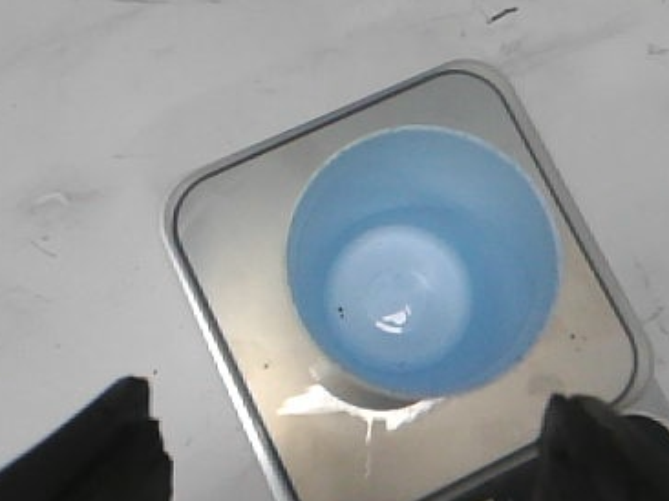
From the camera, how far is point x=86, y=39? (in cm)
37.9
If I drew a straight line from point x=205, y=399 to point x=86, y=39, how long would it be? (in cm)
15.8
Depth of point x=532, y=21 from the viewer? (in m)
0.385
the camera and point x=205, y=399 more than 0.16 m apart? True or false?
True
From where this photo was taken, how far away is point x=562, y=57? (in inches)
15.0
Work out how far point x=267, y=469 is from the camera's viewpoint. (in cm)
31.0
